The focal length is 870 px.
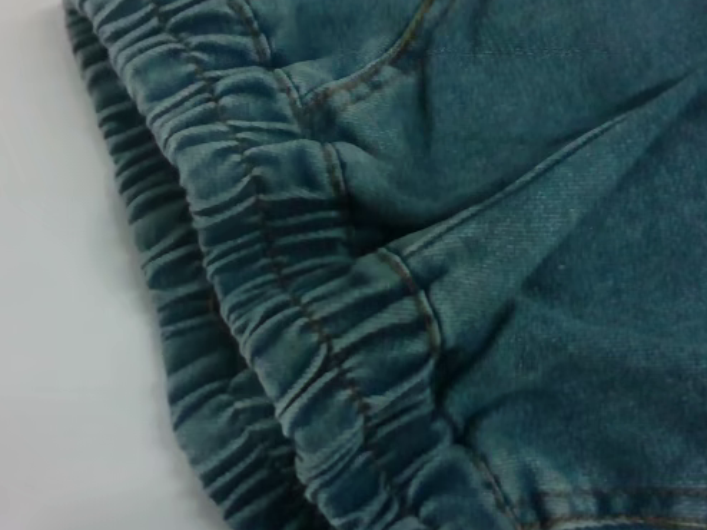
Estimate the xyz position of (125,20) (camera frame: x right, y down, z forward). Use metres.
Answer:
(-0.062, -0.066, 0.235)

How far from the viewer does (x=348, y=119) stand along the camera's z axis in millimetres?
243

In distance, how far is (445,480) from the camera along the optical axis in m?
0.21

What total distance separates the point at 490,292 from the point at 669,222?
0.181 ft

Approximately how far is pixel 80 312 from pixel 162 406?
0.111 ft

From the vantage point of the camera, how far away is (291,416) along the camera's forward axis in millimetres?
208

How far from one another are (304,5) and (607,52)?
0.296ft

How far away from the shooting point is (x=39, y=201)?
24.0 centimetres

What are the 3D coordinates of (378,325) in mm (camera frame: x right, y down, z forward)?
(6, 15, 219)

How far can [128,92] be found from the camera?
9.66 inches

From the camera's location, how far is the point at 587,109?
0.26 meters

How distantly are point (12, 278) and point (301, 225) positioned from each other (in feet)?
0.26

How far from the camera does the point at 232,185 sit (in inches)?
8.57

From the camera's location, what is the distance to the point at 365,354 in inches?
8.50

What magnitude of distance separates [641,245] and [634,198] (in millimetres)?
14

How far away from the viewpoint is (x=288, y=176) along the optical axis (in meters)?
0.23

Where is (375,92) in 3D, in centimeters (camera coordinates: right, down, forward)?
(0.6, -4.9, 24.7)

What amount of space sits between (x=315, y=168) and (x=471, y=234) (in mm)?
45
